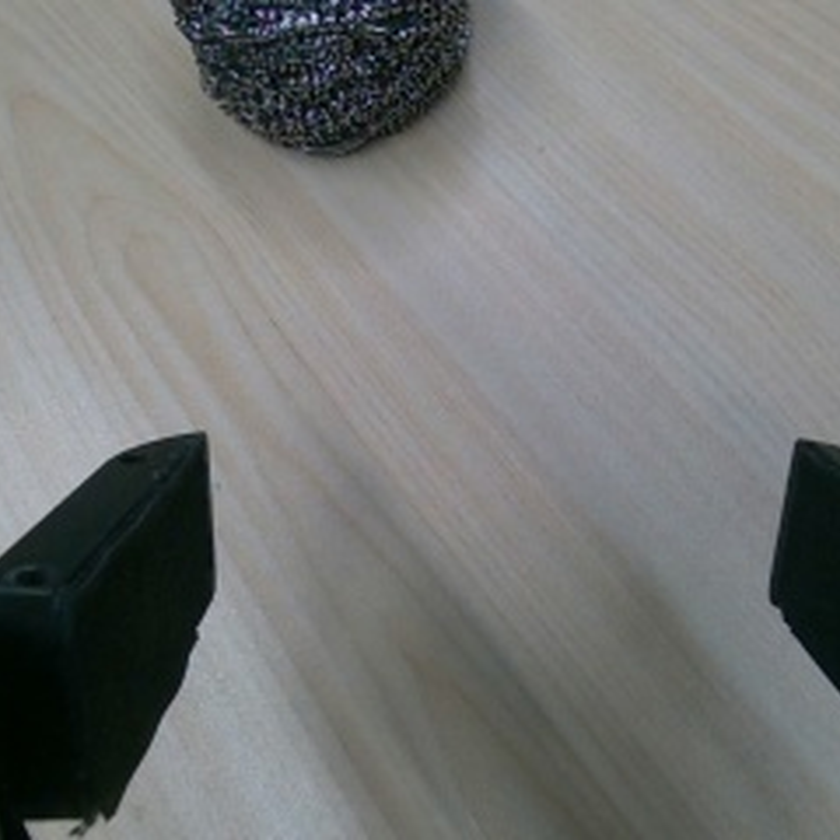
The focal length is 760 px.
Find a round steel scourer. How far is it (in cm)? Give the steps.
Pixel: (323, 71)
Opposite edges: (201, 77), (453, 77)
Span in pixels = 453 - 201 = 252 px
Actual span ≈ 5.0 cm
Depth = focal length * actual span / span in pixels = 760 * 5.0 / 252 = 15.1 cm
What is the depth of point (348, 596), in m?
0.135
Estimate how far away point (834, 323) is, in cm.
14.3
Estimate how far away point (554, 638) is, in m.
0.130
